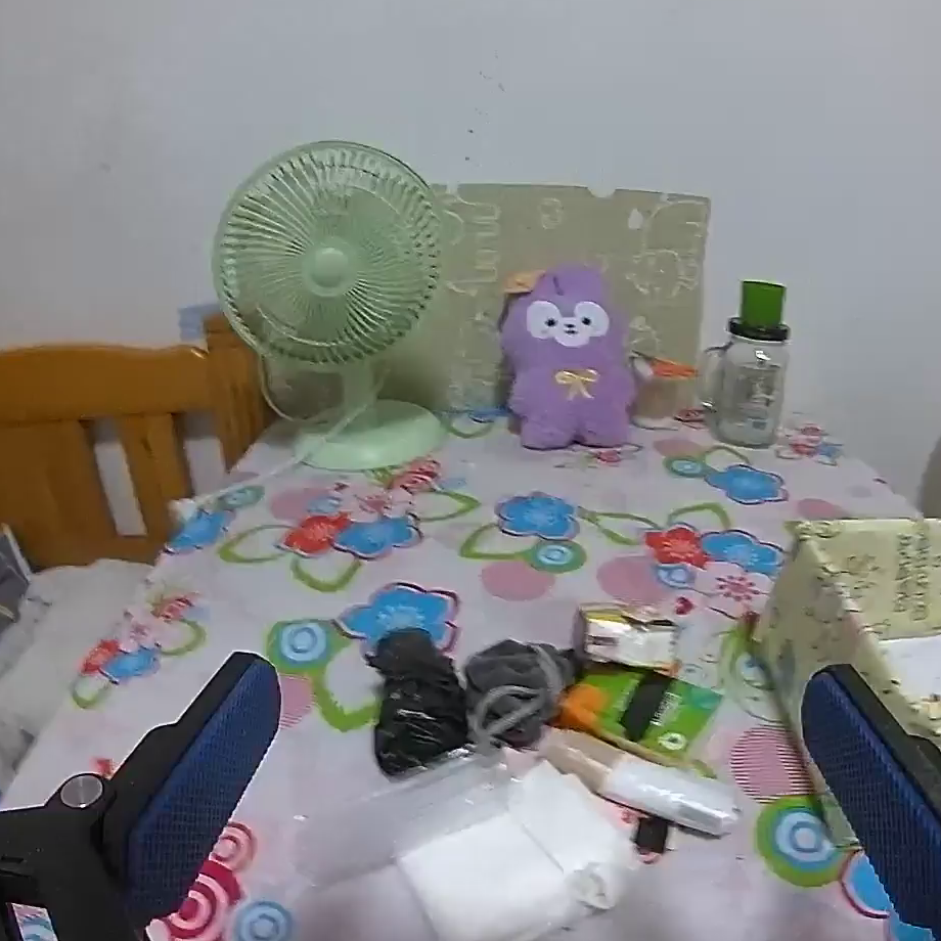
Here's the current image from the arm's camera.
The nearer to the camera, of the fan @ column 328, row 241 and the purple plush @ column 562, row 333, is the fan.
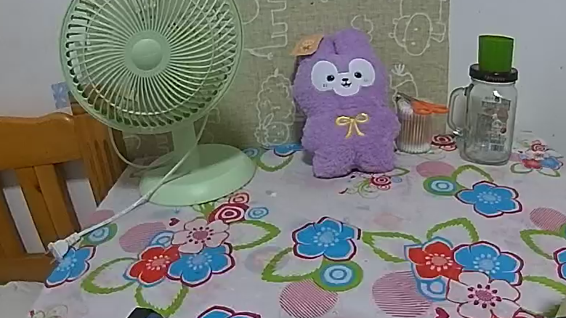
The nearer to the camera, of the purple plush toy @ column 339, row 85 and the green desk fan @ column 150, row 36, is the green desk fan.
